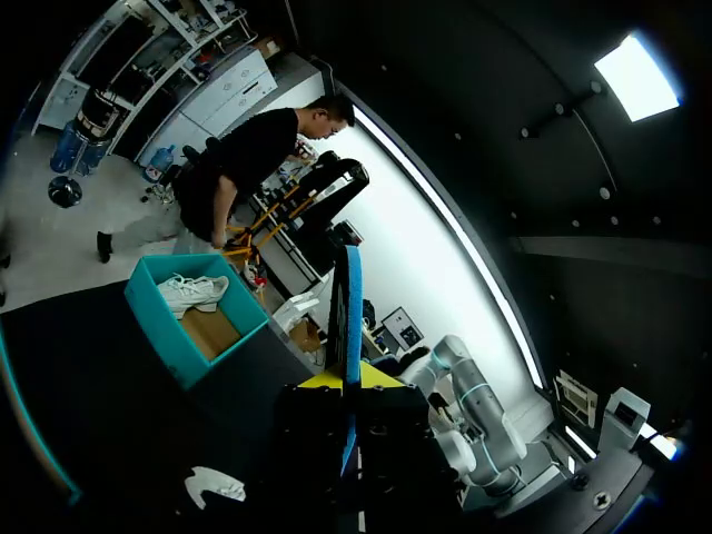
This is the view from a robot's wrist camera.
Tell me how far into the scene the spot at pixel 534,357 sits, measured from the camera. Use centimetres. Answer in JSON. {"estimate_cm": 287}
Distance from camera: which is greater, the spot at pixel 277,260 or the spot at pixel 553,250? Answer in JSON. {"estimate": "spot at pixel 277,260"}
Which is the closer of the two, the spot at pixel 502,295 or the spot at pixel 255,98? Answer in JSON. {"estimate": "spot at pixel 255,98"}
